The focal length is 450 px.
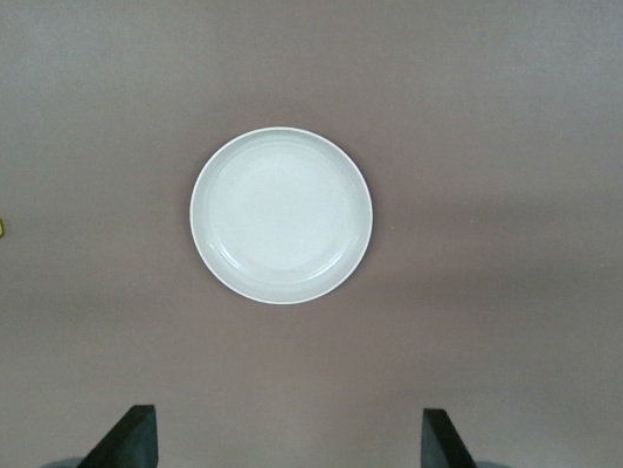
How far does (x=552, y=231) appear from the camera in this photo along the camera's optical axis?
527mm

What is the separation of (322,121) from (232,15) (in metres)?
0.136

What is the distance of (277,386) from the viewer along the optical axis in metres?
0.577

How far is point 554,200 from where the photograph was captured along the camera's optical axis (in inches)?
20.37

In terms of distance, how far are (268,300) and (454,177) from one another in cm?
25.4

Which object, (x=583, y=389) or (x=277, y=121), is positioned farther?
(x=583, y=389)

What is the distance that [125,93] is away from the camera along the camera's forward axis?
48.1 cm

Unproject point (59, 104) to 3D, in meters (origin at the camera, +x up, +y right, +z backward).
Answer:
(0.135, -0.264, -0.483)

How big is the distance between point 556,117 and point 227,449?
58.0cm

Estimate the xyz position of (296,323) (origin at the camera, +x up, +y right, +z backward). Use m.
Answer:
(-0.110, -0.018, -0.553)

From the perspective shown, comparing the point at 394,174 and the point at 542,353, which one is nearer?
the point at 394,174

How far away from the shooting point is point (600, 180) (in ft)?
1.681

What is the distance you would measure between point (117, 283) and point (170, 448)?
24.2cm

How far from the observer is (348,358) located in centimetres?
56.7

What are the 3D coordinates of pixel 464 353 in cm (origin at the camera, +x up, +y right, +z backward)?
(-15.4, 19.7, -56.8)

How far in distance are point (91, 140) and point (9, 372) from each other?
0.316 metres

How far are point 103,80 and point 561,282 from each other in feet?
1.873

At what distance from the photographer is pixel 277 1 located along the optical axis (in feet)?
1.510

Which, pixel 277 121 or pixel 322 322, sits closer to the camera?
pixel 277 121

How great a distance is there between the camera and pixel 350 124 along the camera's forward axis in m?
0.492

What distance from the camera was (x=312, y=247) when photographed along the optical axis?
20.57 inches
